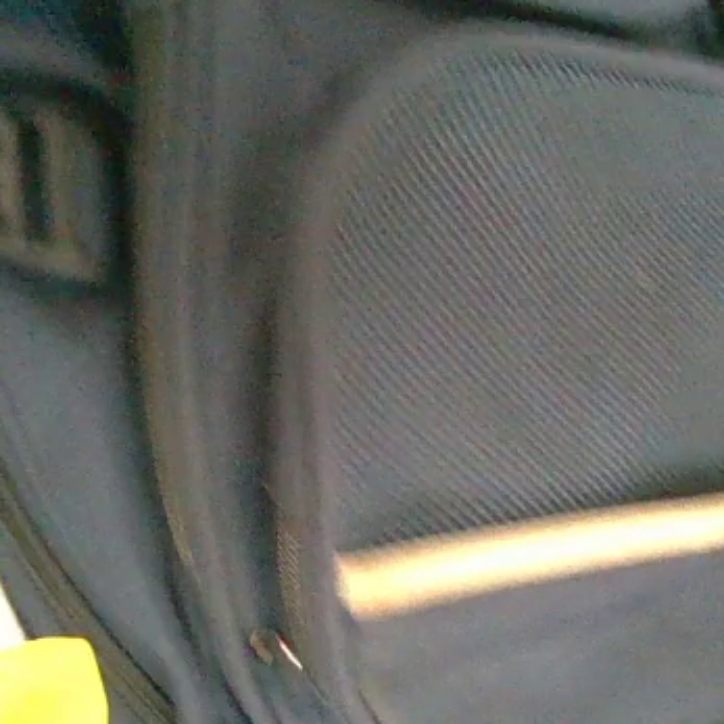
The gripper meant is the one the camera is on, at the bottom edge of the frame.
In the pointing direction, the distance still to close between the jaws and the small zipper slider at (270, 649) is 5.5 cm.
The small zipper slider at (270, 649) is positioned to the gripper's left.
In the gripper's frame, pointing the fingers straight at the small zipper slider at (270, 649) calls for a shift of 3.3 cm left and 4.7 cm down.
